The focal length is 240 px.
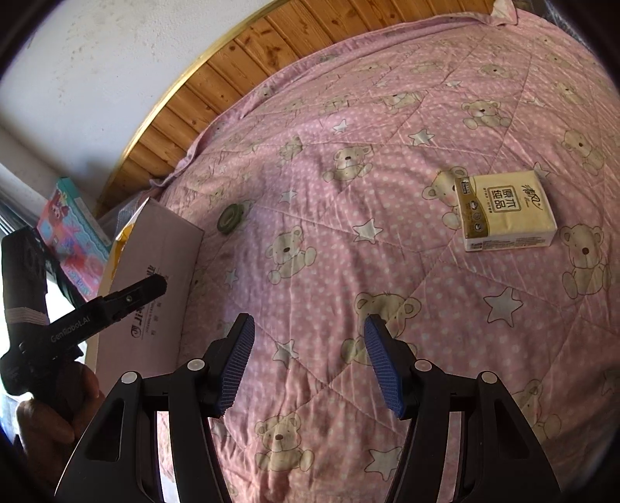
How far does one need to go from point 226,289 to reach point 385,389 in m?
0.243

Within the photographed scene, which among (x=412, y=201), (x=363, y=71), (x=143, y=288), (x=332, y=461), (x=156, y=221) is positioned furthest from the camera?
(x=363, y=71)

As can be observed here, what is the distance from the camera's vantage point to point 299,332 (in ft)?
0.651

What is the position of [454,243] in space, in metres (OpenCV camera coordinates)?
(0.110, -0.010, 0.155)

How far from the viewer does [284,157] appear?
1.111ft

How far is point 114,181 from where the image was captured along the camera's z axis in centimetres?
69.3

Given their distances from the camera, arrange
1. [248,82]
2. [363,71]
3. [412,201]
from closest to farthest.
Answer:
[412,201] → [363,71] → [248,82]

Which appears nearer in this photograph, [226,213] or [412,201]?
[412,201]

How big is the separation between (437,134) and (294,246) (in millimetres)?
197

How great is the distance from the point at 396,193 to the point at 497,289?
12.4 cm

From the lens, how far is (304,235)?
0.247 m

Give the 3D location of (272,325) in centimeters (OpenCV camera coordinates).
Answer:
(-3.3, 6.6, 21.8)

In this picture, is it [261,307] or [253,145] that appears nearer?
[261,307]

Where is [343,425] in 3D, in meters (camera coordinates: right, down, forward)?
(0.026, 0.123, 0.140)

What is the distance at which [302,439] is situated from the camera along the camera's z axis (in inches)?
5.87

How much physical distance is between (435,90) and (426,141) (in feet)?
0.373

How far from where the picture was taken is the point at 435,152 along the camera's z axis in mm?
195

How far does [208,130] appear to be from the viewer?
57.1 cm

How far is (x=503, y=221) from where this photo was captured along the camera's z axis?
11.5 centimetres

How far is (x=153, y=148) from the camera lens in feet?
2.001

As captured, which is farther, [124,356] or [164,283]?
[124,356]

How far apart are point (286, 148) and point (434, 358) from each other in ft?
1.137

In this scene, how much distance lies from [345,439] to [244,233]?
0.267 meters
